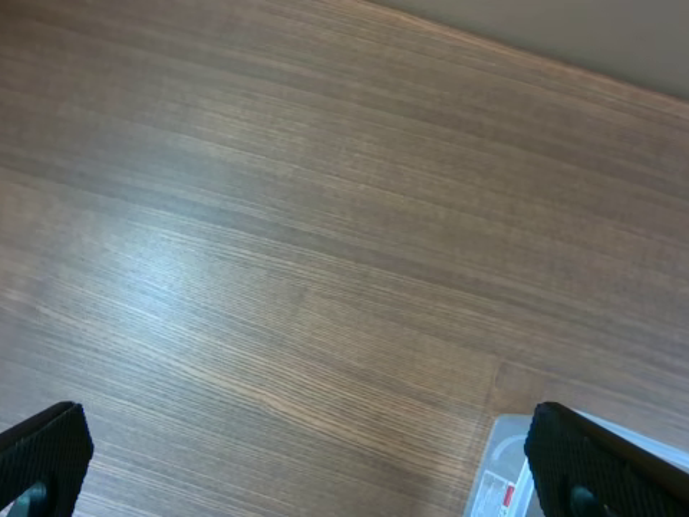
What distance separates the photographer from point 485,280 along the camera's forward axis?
389 mm

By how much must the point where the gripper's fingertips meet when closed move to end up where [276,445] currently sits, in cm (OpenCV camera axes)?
(-4.4, 10.8, 25.5)

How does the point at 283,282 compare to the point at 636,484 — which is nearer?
the point at 636,484

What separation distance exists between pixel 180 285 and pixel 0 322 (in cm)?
15.0

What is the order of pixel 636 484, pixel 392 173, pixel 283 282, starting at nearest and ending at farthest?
pixel 636 484 → pixel 283 282 → pixel 392 173

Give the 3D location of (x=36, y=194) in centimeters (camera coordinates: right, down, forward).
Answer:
(-26.8, -5.6, 38.5)

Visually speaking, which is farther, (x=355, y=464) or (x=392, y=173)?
(x=392, y=173)

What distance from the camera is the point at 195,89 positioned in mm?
417

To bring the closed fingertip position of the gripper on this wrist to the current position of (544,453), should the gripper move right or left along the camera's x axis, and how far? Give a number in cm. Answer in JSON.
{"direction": "right", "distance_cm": 4.6}

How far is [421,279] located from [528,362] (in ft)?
0.35

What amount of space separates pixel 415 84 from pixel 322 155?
0.11 m

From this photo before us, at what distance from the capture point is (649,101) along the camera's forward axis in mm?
437

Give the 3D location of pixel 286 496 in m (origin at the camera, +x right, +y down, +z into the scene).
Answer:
(-0.043, 0.176, 0.341)

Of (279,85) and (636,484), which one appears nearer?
(636,484)

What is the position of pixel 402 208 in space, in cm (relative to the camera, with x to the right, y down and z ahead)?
(4.8, -4.2, 40.0)

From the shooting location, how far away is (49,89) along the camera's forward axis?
0.41 meters

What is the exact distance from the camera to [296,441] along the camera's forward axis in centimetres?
35.1

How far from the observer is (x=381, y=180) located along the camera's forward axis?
40.5cm

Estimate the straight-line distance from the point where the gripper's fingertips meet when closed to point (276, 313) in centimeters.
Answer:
28.2

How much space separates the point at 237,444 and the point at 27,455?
0.977 ft

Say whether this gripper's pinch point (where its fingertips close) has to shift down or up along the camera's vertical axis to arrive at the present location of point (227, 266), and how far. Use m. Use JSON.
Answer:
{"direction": "up", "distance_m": 0.028}

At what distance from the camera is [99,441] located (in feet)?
1.12

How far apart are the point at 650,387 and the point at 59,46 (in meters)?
0.59

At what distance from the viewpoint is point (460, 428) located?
1.183 ft

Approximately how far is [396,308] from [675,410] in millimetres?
226

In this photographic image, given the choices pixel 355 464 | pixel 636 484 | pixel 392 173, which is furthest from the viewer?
pixel 392 173

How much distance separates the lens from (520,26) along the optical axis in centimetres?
43.3
